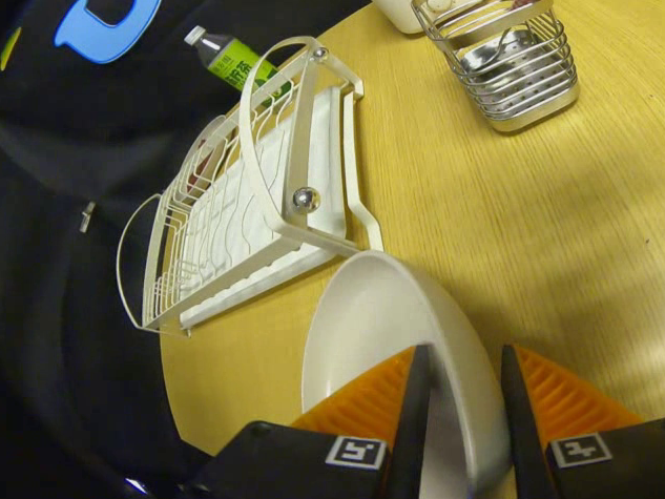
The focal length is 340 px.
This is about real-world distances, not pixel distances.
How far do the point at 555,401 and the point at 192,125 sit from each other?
0.95 m

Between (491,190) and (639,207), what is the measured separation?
3.70 inches

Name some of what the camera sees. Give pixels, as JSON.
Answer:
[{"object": "basket", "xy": [513, 62]}]

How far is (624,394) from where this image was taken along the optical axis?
0.351 feet

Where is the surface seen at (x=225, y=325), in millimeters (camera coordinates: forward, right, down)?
(401, -138, 104)

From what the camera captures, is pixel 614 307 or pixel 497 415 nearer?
pixel 497 415

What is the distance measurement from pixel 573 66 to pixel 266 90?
32.9 cm

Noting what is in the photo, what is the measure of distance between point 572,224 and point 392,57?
12.29 inches

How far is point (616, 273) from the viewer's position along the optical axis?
0.13 metres

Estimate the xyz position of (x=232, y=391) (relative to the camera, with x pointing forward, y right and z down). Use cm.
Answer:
(36.5, -13.4, 18.6)

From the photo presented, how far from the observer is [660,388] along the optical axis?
9.4 centimetres

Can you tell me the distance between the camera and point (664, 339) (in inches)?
3.92

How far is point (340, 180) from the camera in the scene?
0.28 m

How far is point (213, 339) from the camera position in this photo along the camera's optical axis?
419mm

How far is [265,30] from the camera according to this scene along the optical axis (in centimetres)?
57.0

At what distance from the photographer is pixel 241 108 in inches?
7.61

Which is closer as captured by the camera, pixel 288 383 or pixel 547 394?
pixel 547 394

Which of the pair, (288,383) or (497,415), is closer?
(497,415)
